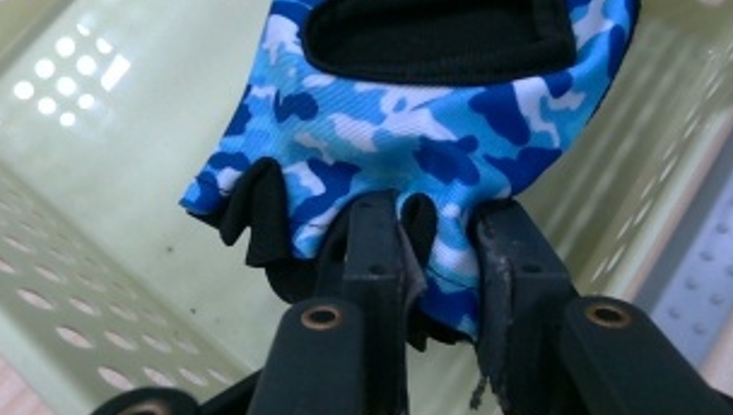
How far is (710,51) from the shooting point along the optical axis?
18.2 cm

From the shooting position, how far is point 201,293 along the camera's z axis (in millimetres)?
190

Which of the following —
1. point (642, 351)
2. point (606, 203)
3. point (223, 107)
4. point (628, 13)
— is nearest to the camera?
point (642, 351)

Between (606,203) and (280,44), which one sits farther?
(606,203)

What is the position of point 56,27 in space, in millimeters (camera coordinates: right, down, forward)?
(-144, -84, 247)

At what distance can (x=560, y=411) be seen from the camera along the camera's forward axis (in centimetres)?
7.2

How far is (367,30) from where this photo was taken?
0.10 m

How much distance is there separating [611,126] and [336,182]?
0.13 metres

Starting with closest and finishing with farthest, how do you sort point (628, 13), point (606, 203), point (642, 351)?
1. point (642, 351)
2. point (628, 13)
3. point (606, 203)

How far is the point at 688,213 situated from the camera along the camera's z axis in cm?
10.0

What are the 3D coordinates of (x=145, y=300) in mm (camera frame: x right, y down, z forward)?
(-74, 31, 180)

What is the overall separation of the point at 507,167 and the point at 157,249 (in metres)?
0.15

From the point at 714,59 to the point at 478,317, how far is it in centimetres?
15.8

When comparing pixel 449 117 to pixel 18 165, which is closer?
pixel 449 117

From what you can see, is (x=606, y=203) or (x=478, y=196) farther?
(x=606, y=203)

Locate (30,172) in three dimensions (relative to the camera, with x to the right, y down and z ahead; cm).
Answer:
(-13.9, -1.5, 22.2)

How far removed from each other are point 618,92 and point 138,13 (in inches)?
8.26

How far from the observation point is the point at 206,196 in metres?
0.11

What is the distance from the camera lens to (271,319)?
18.2 cm

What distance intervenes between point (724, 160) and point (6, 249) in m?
0.17

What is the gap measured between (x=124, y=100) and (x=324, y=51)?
0.16 m

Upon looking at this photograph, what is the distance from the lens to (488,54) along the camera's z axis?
86mm

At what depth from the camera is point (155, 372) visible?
13.2 centimetres
